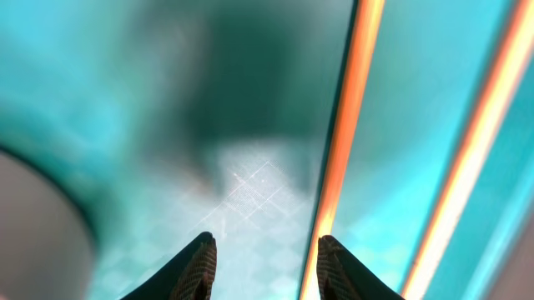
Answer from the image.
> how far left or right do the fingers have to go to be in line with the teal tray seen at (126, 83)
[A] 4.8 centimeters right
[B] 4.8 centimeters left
B
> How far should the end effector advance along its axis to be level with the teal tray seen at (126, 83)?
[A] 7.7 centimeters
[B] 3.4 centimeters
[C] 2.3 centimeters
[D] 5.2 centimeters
C
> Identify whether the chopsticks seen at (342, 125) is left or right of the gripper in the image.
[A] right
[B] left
A
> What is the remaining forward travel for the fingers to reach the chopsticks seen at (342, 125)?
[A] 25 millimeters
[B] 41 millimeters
A
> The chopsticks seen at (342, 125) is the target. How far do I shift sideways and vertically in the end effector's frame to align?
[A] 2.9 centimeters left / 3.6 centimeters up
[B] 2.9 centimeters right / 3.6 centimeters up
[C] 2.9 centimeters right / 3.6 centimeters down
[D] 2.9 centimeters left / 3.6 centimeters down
B
